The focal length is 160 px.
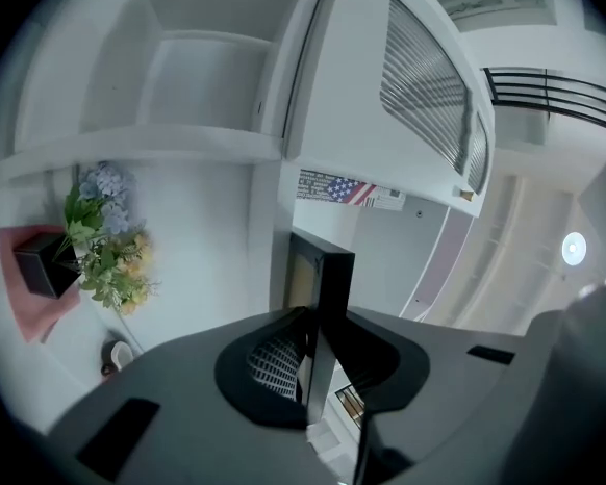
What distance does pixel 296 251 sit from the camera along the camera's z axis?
4.76 inches

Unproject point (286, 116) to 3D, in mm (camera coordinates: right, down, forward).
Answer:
(-13, -89, 92)

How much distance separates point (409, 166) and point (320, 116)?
0.110 metres

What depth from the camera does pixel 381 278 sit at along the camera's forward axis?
40.2cm

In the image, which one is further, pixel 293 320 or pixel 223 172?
pixel 223 172

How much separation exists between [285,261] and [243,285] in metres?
0.336

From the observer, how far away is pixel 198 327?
41.6 cm

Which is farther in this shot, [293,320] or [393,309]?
[393,309]

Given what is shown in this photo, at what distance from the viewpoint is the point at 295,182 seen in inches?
4.47

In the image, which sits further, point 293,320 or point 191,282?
point 191,282

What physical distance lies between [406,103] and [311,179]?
0.138 metres

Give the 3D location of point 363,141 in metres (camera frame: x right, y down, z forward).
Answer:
(0.046, -0.079, 0.102)

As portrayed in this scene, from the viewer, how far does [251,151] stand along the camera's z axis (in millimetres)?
97

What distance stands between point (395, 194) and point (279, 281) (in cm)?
26.1

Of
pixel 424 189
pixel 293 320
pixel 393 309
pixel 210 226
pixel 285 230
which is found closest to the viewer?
pixel 293 320

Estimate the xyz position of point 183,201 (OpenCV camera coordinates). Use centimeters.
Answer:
(-24.8, -8.1, 28.0)

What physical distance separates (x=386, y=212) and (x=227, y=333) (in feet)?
1.380

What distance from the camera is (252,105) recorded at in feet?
0.776

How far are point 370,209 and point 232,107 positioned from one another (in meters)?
0.422

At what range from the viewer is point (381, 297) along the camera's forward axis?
0.402 m

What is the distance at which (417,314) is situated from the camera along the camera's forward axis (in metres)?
0.483

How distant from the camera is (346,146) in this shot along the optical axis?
100 millimetres

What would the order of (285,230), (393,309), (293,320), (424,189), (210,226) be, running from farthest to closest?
(393,309)
(210,226)
(424,189)
(285,230)
(293,320)
